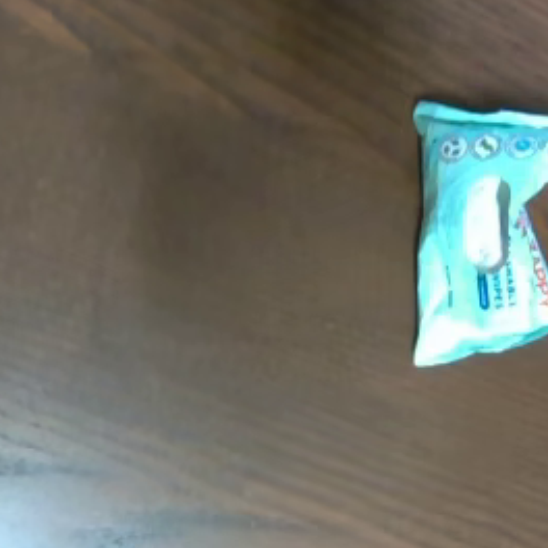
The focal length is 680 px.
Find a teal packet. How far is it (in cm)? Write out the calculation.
Position in the image: (492, 306)
Opposite edges: (507, 113), (507, 349)
Size in pixels = 349 − 113 = 236 px
Physical size ≈ 11.9 cm
Depth = focal length × physical size ÷ size in pixels = 680 × 11.9 ÷ 236 = 34.3 cm
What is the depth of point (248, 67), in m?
0.324
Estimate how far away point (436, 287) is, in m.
0.337
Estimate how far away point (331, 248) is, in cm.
33.4
